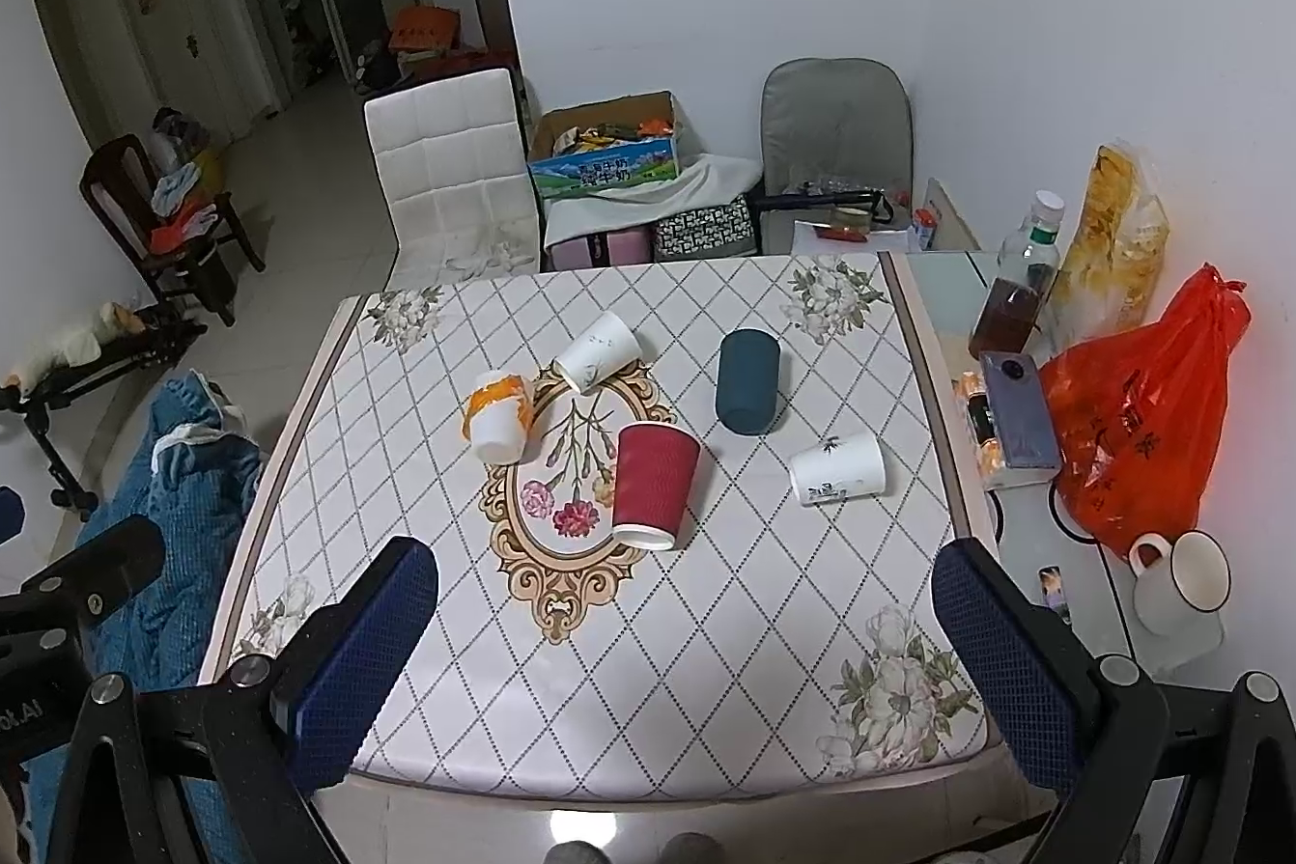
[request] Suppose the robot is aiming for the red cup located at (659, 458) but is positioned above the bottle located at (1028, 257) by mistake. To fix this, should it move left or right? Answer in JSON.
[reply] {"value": "left"}
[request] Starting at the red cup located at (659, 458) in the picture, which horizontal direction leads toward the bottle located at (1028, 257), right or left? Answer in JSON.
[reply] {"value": "right"}
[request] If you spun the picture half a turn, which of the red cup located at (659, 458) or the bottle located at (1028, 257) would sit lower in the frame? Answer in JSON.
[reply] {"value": "the bottle"}
